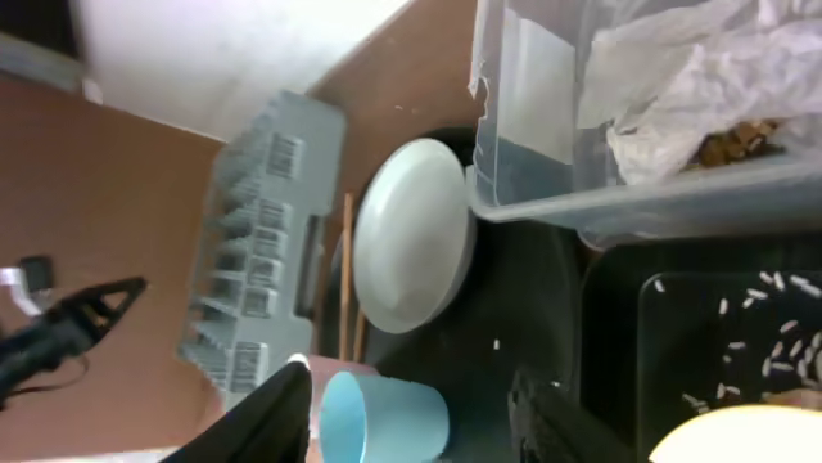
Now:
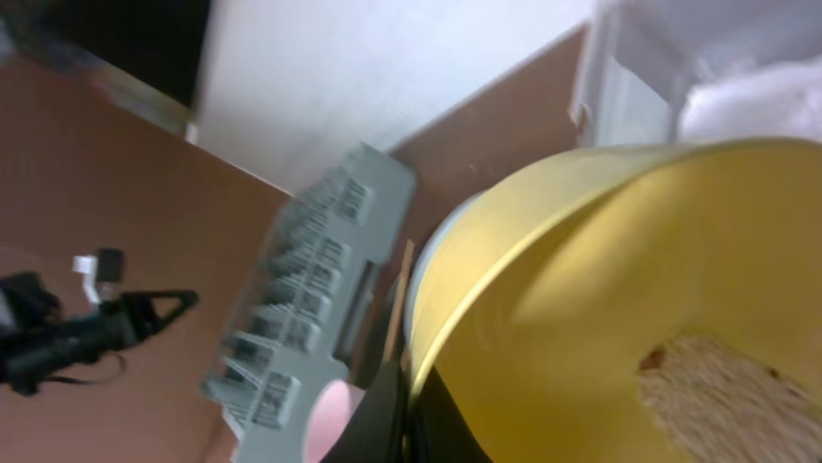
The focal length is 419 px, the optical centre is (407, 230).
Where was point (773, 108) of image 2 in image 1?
[665, 60]
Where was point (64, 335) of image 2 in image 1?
[15, 350]
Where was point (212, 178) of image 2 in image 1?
[131, 138]
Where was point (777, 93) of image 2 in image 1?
[668, 42]
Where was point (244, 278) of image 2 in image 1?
[195, 237]
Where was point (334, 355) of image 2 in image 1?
[296, 313]
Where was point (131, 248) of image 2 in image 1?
[63, 231]
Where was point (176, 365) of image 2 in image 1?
[148, 335]
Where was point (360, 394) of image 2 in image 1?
[321, 361]
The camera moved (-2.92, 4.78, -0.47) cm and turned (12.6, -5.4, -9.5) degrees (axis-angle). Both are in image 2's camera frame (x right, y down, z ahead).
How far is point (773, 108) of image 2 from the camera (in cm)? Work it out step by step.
In image 1: (665, 60)
Lens distortion: small
Corrected for the turn = (665, 60) rotated by (-12.6, 5.4, 9.5) degrees = (725, 200)
Shift in y = 200 - 108 = 92 px
Pixels from centre = 200 - 230 = -30 px
Depth = (focal length · move down - pixels from centre · move ahead) / shift = (419 · 4.78 - (-30) · (-0.47)) / 92 = (2002.82 - 14.1) / 92 = 1988.72 / 92 = 21.6 cm
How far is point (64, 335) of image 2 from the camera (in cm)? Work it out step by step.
In image 1: (15, 350)
Lens distortion: small
Corrected for the turn = (15, 350) rotated by (-12.6, 5.4, 9.5) degrees = (38, 377)
Shift in y = 377 - 335 = 42 px
Pixels from centre = 377 - 230 = 147 px
Depth = (focal length · move down - pixels from centre · move ahead) / shift = (419 · 4.78 - 147 · (-0.47)) / 42 = (2002.82 - (-69.09)) / 42 = 2071.91 / 42 = 49.3 cm
